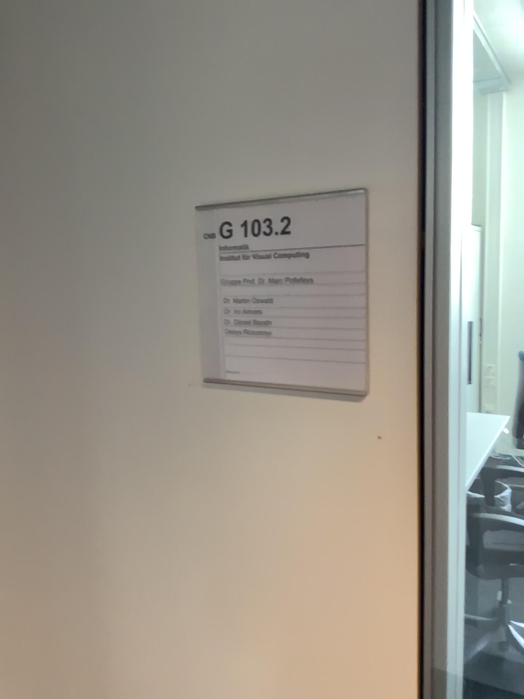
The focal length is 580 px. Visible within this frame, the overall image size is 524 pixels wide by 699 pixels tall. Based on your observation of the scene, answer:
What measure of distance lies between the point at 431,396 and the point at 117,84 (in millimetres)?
542

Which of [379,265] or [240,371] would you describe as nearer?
[379,265]

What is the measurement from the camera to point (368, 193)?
593 millimetres

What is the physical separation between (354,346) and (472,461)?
5.33 ft

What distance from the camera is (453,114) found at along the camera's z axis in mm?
577

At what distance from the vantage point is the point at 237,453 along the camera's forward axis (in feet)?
2.35

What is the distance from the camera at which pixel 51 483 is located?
0.91 metres

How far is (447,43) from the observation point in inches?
22.9

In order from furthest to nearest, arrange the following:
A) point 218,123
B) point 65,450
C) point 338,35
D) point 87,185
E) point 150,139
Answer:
point 65,450, point 87,185, point 150,139, point 218,123, point 338,35

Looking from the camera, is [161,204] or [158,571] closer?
[161,204]

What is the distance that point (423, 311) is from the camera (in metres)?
0.58

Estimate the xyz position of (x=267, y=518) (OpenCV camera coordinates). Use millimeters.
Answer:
(8, 215, 704)

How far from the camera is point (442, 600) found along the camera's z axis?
614mm

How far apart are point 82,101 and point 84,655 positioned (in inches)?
32.7

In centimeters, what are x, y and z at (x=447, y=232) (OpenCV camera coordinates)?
(18, -11, 57)

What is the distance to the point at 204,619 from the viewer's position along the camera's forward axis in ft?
2.54

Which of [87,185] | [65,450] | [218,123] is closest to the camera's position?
[218,123]

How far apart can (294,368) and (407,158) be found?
250 millimetres

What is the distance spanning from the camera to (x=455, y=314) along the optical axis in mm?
590

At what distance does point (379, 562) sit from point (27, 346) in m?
0.60

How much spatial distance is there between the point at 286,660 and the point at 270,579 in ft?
0.34

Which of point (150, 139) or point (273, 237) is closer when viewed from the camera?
point (273, 237)

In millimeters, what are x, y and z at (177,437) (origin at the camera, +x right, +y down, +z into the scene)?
(-110, 125, 761)
